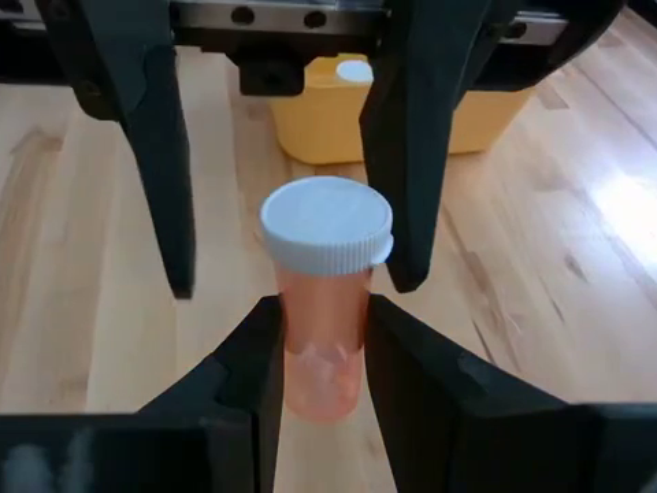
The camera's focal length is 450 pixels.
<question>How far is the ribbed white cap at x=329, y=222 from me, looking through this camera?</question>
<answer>8.4 cm.</answer>
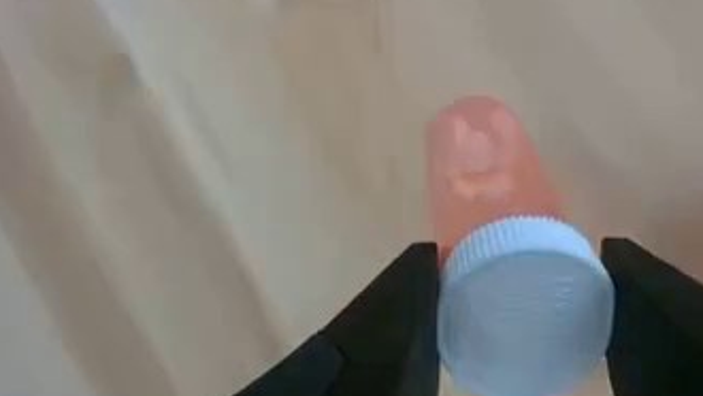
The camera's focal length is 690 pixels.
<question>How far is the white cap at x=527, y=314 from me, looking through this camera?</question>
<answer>9.3 cm.</answer>
